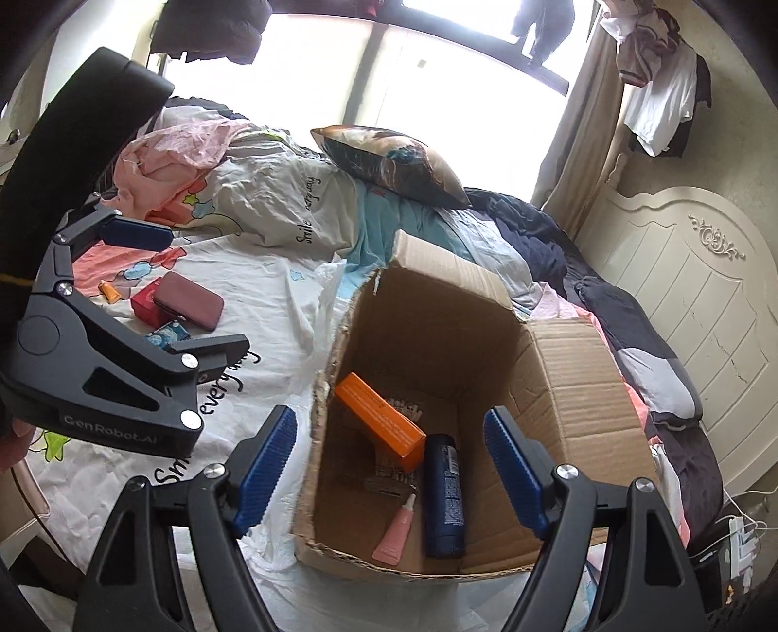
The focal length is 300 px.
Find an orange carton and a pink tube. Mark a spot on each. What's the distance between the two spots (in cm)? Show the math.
Orange carton: at (380, 421), depth: about 21.0 cm
Pink tube: at (396, 532), depth: about 22.7 cm
Difference in the image plane: about 11.8 cm
Depth difference = 22.7 - 21.0 = 1.7 cm
Straight-line distance = sqrt(difference in the image plane^2 + depth difference^2) = sqrt(11.8^2 + 1.7^2) = 11.9 cm
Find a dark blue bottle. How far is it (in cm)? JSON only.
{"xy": [444, 496], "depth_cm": 25.0}
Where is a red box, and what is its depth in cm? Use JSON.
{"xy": [146, 307], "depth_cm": 30.8}
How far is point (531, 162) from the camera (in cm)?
115.4
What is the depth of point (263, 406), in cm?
30.7
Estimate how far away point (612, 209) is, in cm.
106.9
